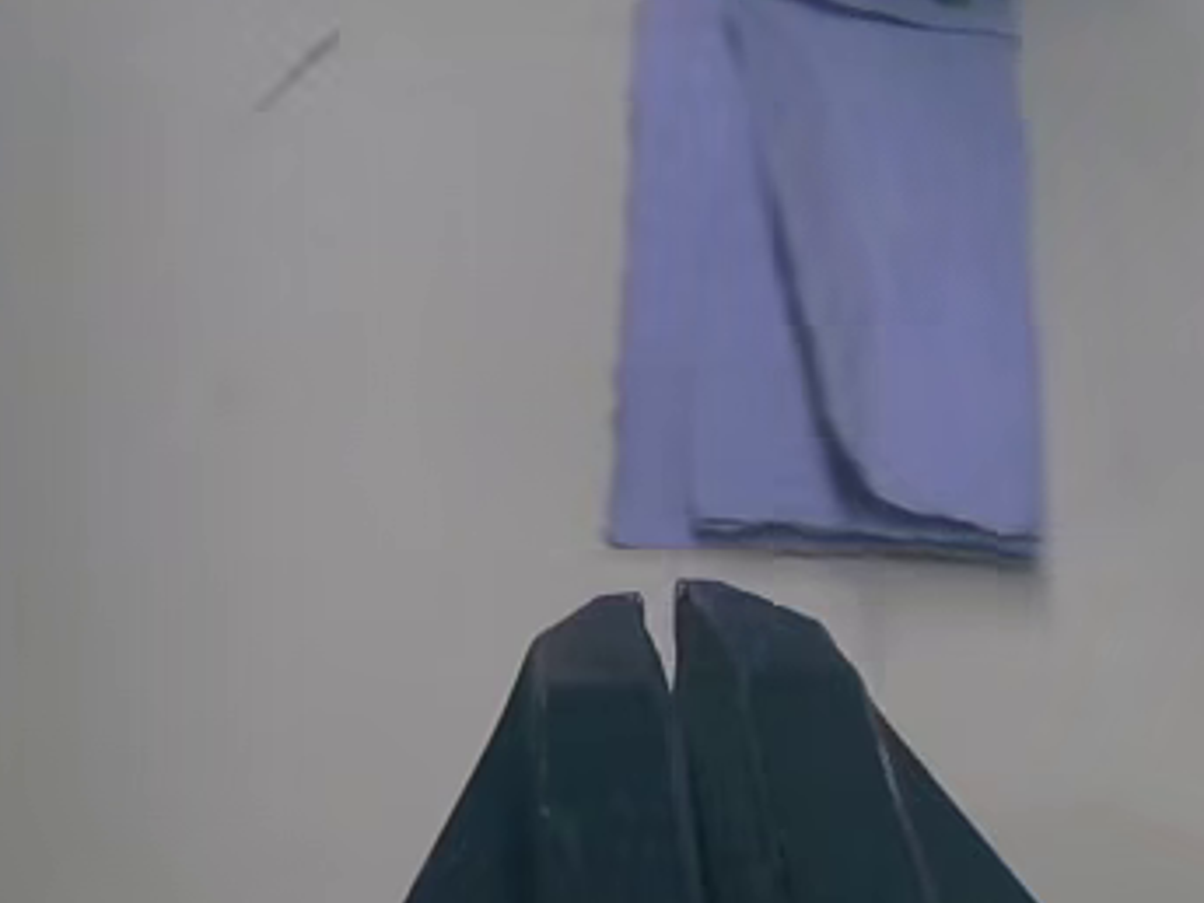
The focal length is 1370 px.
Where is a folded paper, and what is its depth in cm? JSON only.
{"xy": [834, 281], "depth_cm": 14.5}
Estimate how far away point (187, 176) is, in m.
0.156
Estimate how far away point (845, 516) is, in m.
0.131
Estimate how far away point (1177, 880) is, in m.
0.114
